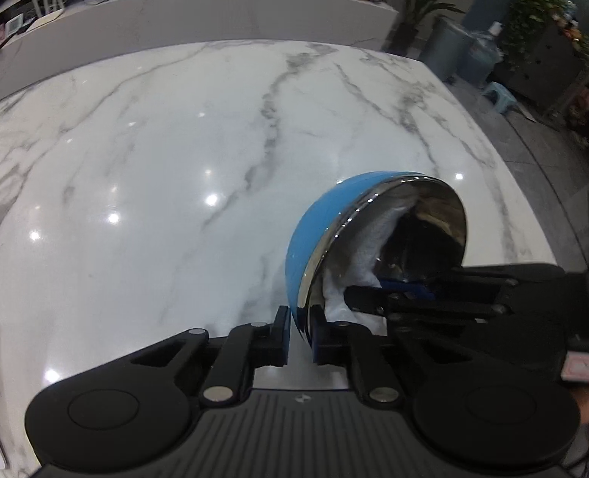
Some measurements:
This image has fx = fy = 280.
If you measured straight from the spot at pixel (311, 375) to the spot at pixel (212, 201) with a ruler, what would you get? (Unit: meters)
0.166 meters
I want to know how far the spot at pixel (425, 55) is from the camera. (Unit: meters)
1.357 meters
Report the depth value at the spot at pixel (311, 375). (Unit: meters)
0.194 meters
